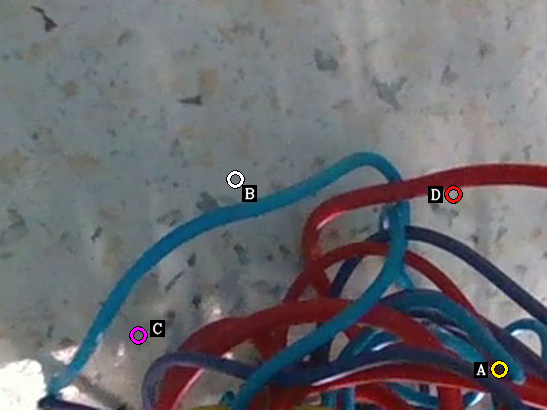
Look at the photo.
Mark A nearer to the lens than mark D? Yes
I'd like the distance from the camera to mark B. 105 mm
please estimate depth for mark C 108 mm
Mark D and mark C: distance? 55 mm
